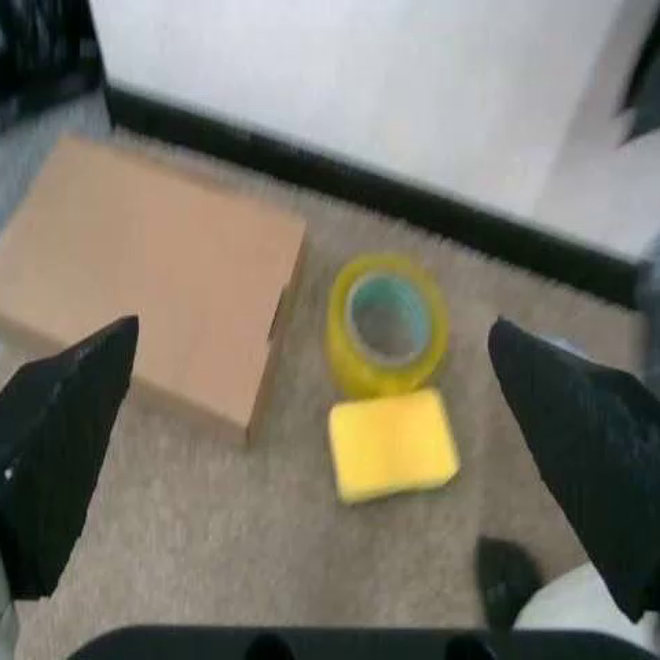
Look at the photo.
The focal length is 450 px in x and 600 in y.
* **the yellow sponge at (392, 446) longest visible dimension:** 11.5 centimeters
